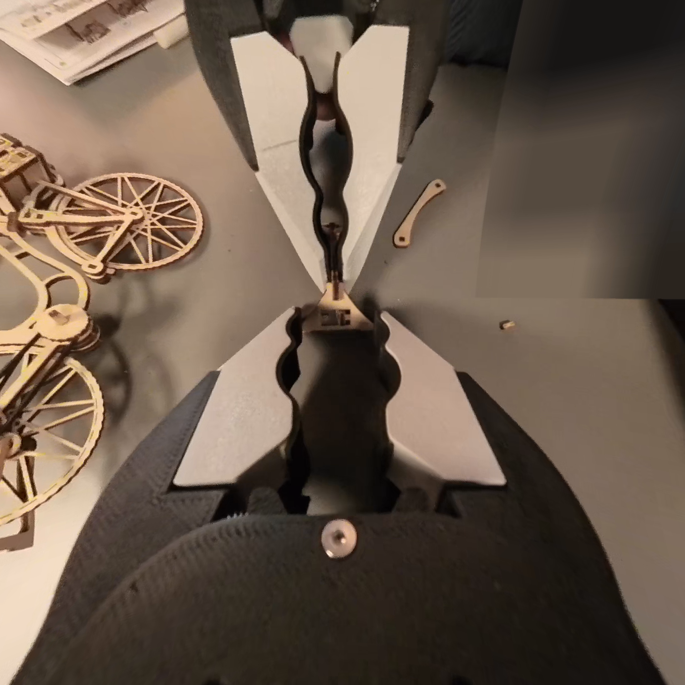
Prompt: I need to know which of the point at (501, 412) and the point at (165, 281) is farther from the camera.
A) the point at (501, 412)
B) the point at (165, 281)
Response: B

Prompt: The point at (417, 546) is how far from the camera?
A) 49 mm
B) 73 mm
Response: A

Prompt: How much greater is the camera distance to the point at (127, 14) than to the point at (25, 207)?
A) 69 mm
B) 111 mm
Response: A

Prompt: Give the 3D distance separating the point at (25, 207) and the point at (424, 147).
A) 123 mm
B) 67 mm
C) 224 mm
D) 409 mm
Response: C

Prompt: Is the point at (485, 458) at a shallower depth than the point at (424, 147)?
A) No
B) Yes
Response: B

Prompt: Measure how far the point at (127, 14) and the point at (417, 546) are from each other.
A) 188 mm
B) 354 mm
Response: B

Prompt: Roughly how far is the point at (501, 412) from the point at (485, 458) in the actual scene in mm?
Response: 18 mm.

